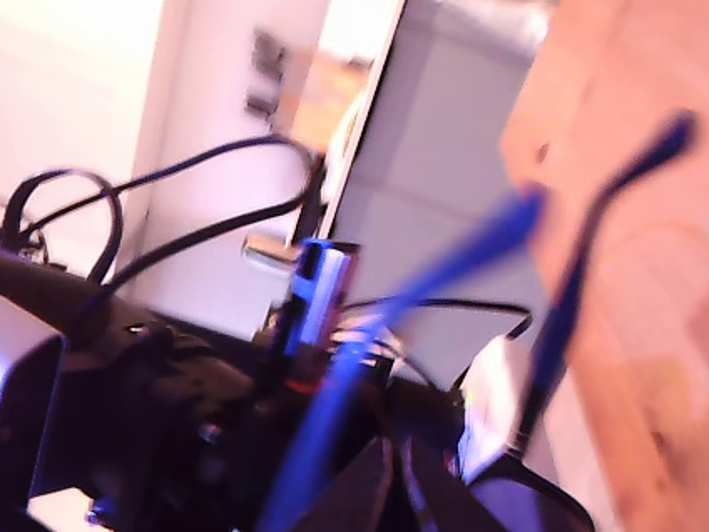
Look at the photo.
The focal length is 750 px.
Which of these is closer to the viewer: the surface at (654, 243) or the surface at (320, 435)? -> Closer: the surface at (320, 435)
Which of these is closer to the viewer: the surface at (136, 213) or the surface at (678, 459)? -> Closer: the surface at (678, 459)
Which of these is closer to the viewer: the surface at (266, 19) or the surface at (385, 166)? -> Closer: the surface at (385, 166)
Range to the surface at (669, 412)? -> The surface at (669, 412) sits about 33.0 centimetres away.
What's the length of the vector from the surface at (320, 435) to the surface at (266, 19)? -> About 252.0 centimetres, straight-line.
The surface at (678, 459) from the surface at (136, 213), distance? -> It's about 270.5 centimetres.
